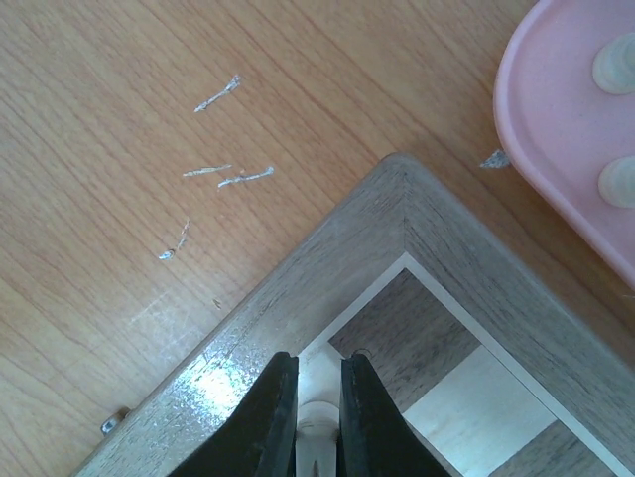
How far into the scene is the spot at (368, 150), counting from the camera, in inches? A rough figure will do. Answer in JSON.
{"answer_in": 5}
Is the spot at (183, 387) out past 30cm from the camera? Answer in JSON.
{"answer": false}
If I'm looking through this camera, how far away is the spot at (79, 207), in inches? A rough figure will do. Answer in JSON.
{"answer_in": 6}
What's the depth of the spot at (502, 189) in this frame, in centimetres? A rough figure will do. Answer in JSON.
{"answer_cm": 13}
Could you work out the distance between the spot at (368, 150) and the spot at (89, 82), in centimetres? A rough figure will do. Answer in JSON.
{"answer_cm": 10}
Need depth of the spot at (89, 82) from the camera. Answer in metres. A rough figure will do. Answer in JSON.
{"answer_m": 0.14}
